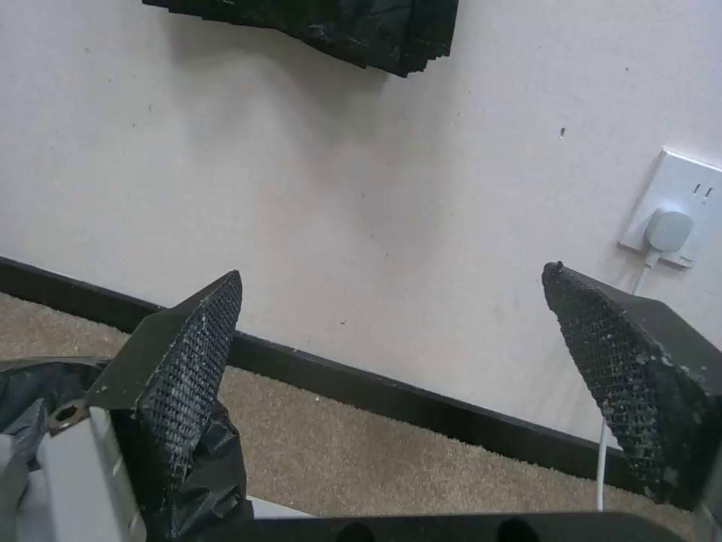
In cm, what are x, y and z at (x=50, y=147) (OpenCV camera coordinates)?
(-43.1, -13.1, 50.0)

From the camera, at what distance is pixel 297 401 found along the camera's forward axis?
0.575 meters

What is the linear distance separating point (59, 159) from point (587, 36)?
2.195ft

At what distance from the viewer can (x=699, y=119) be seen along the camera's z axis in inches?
14.71

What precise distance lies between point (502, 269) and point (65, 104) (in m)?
0.595

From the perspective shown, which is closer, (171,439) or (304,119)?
(171,439)

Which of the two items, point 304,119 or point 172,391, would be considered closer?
point 172,391

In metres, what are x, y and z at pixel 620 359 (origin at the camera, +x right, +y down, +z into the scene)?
(0.063, 0.016, 0.088)

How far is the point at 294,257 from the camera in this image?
514mm

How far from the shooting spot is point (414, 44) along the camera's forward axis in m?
0.322

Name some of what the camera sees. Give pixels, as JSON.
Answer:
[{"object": "bag", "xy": [218, 467]}]

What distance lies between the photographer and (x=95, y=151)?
0.494 metres

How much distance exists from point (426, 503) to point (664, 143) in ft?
1.422

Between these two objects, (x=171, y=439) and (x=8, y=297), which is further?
(x=8, y=297)

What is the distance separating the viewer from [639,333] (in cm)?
8.3

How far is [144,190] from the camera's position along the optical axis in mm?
506

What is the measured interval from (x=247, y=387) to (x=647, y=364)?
0.566 metres

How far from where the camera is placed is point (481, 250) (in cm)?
46.9
